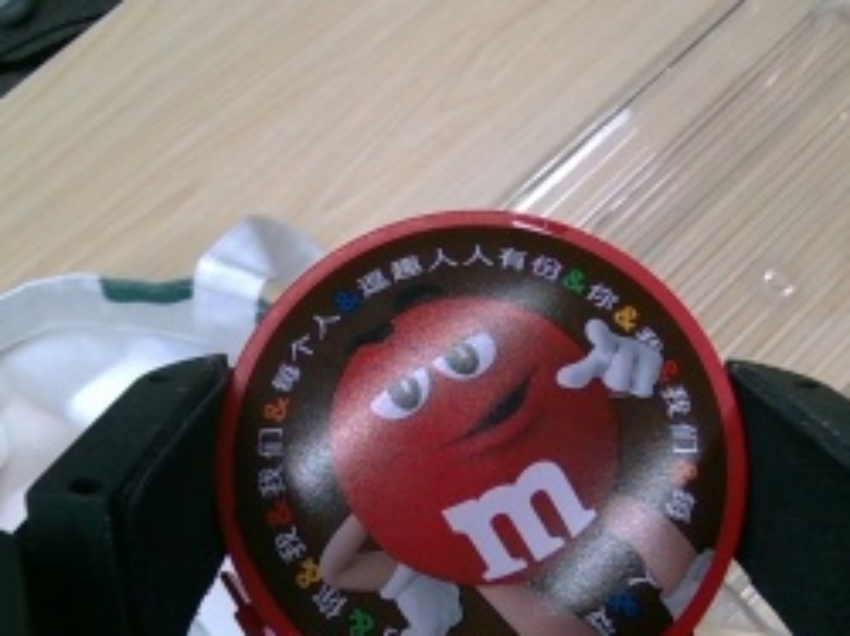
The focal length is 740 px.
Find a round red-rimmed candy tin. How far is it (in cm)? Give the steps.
Position in the image: (481, 481)
Endpoints: (219, 471), (742, 471)
Apparent size = 742 - 219 = 523 px
Physical size: about 5.9 cm
Distance = focal length * physical size / apparent size = 740 * 5.9 / 523 = 8.3 cm
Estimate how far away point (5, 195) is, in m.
0.360
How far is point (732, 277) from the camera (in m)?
0.314
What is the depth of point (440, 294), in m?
0.084
